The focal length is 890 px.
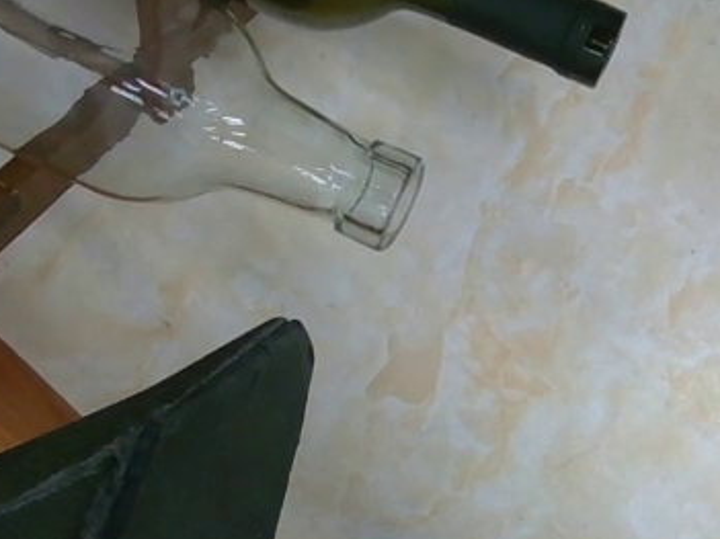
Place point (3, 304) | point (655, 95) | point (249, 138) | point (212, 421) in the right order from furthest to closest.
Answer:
point (3, 304)
point (655, 95)
point (249, 138)
point (212, 421)

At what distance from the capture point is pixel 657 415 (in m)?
0.377

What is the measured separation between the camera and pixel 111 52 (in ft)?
0.845

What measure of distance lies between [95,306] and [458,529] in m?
0.190

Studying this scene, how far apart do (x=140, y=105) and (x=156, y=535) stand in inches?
6.80

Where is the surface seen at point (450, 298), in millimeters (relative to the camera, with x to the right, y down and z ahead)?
(41, 13, 395)

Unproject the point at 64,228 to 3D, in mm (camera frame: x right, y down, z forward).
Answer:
(-128, -19, 433)

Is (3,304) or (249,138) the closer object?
(249,138)

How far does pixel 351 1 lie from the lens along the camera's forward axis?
1.016ft

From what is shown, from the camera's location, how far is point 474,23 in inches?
11.96

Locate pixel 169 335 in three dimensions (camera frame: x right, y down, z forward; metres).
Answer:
(-0.082, 0.029, 0.424)

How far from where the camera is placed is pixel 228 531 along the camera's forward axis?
0.120 meters

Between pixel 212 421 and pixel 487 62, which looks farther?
pixel 487 62

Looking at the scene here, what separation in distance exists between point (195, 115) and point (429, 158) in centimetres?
15.9

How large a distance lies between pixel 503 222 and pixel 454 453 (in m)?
0.105

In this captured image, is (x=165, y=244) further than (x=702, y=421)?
Yes

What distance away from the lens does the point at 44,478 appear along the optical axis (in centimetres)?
8.9

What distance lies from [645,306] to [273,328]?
10.69 inches

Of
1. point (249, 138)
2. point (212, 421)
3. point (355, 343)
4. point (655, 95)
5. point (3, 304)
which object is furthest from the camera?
point (3, 304)

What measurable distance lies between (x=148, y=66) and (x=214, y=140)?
1.04 inches

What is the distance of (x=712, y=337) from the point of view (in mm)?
370

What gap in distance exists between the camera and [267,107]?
0.849 ft

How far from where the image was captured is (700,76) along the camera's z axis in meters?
0.366
